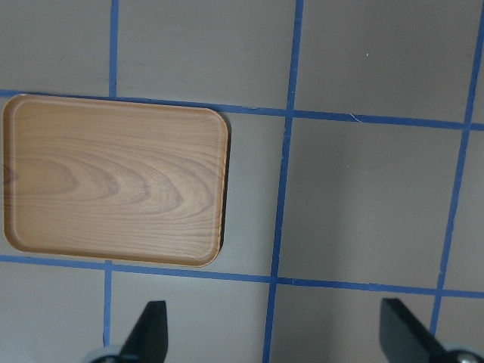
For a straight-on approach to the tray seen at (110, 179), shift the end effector 21 centimeters left and 2 centimeters up.
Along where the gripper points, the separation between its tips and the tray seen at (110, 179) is 34 centimeters.
